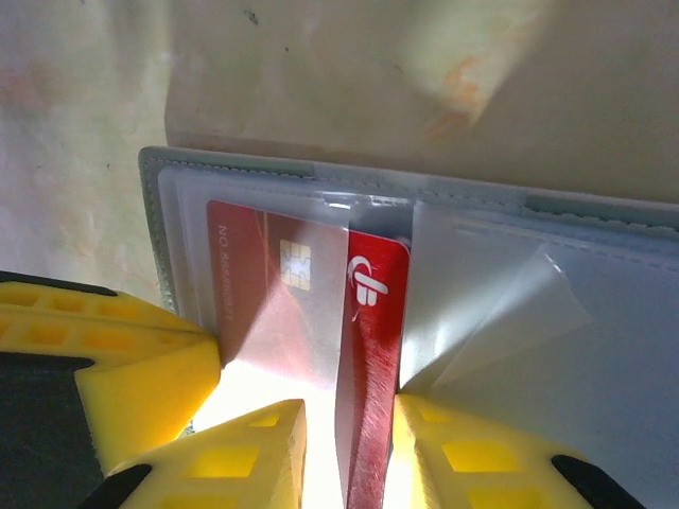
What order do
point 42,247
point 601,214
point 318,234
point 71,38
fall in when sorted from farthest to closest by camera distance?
1. point 42,247
2. point 71,38
3. point 318,234
4. point 601,214

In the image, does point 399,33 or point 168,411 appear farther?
point 168,411

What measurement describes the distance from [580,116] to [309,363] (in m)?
0.08

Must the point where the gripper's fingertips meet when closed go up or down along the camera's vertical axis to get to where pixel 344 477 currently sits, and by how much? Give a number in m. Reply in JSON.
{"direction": "down", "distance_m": 0.022}

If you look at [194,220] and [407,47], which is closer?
[407,47]

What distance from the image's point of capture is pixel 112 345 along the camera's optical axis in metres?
0.10

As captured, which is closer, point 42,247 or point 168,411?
point 168,411

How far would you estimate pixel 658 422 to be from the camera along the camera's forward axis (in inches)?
2.62

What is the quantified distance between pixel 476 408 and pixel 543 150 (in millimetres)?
51

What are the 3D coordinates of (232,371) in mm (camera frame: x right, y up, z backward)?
(-32, -34, -120)

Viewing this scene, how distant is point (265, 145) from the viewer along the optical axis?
98 mm

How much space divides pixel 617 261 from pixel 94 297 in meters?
0.13

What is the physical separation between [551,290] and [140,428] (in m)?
0.09

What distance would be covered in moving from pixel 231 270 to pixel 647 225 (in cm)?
8.7

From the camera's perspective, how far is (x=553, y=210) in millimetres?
68

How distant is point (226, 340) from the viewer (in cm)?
11.6

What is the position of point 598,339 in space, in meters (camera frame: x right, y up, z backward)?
(0.042, -0.014, -0.067)

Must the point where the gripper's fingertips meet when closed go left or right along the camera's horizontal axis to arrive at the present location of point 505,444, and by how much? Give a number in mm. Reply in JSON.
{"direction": "right", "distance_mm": 25}

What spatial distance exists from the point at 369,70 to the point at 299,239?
3.8cm

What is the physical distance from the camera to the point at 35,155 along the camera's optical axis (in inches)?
6.41

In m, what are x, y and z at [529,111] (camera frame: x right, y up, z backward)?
(0.031, 0.023, -0.067)

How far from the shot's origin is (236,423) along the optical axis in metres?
0.08

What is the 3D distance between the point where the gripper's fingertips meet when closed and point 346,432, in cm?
1.2

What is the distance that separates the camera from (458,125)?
73 millimetres

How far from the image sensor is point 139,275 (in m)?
0.15

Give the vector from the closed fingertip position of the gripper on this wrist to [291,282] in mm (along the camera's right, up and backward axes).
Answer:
(-14, 30, -4)

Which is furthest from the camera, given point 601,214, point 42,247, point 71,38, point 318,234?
point 42,247
